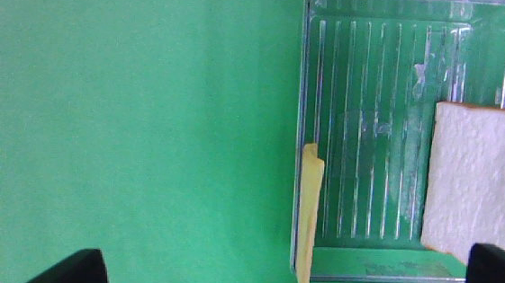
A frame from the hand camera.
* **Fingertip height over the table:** 210mm
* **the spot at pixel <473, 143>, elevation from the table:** 55mm
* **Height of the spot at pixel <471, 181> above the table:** 56mm
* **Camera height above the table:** 325mm
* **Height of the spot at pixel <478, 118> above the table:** 56mm
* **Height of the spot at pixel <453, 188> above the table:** 39mm
